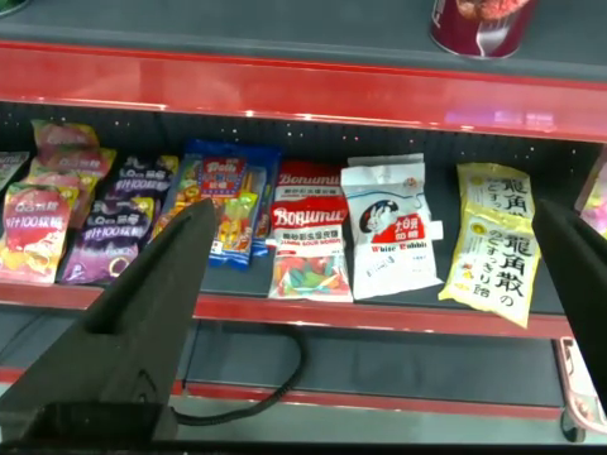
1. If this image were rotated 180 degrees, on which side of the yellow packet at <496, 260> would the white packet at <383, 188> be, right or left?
right
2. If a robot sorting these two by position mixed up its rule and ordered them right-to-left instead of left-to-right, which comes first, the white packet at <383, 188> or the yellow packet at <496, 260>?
the yellow packet
